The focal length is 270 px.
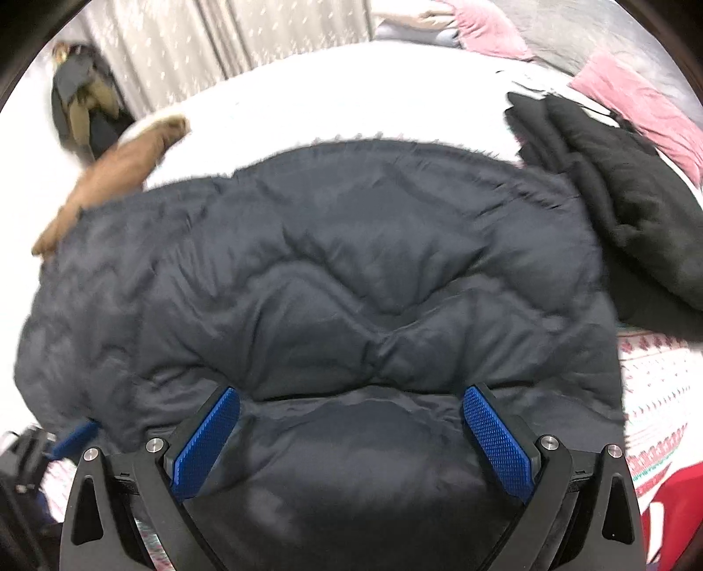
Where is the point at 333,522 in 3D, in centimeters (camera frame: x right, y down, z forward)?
(-0.8, 9.1, 9.0)

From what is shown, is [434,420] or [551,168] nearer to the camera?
[434,420]

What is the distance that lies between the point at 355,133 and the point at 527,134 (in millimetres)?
217

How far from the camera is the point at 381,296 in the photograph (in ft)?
0.46

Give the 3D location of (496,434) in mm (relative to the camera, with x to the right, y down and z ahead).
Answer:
(50, 44, 79)

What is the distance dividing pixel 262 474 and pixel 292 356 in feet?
0.21

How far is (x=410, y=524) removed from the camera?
8.6 centimetres

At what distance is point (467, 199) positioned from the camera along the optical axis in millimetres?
146

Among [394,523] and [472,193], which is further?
[472,193]

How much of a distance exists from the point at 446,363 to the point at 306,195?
128mm

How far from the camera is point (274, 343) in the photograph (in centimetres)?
14.1

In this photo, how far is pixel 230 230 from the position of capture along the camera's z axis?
0.16 meters

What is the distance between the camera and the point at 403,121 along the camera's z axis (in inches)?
11.91

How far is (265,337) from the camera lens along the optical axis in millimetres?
142

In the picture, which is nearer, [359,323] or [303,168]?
[359,323]

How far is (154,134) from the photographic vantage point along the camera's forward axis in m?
0.38

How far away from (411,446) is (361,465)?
2.4 cm

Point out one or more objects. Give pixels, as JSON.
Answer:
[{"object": "black garment", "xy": [624, 198]}]
